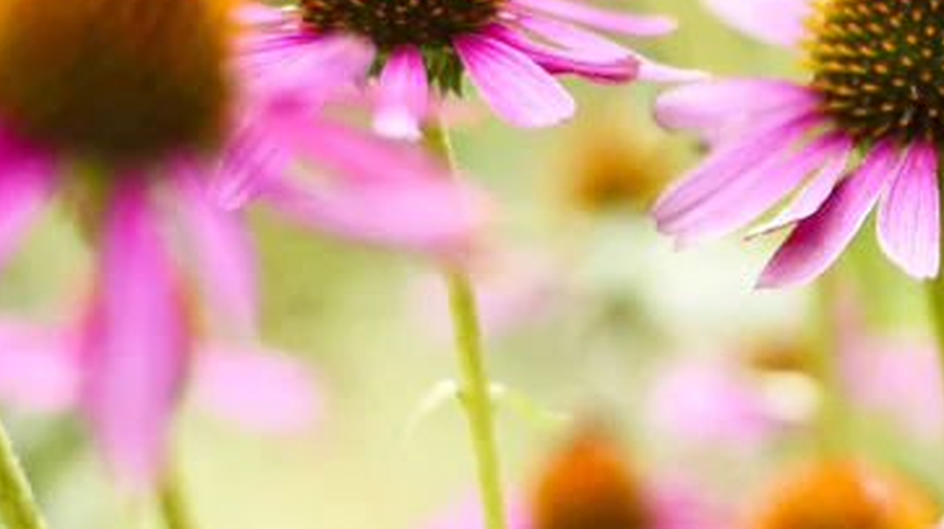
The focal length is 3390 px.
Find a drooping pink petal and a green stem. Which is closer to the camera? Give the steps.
Drooping pink petal: pixel (134, 340), depth: about 32.0 cm
Green stem: pixel (481, 449), depth: about 40.1 cm
Depths: 32.0 < 40.1
Closer: drooping pink petal
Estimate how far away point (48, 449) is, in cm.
53.1
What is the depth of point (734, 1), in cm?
45.4
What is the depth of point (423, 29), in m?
0.411
